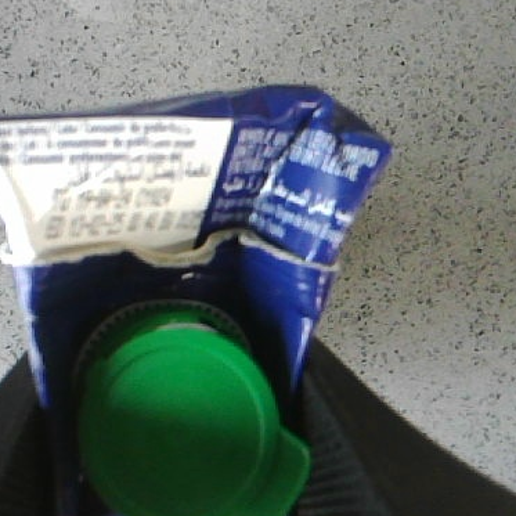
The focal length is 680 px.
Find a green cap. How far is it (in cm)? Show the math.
Location: (187, 450)
Endpoints: (86, 378), (299, 490)
Span in pixels = sqrt((299 - 86)^2 + (490 - 378)^2) = 241 px
Physical span: about 3.4 cm
Depth = focal length * physical span / span in pixels = 680 * 3.4 / 241 = 9.6 cm
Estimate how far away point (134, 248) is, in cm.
9.4
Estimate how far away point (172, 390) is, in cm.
9.1
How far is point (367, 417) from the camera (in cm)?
8.9
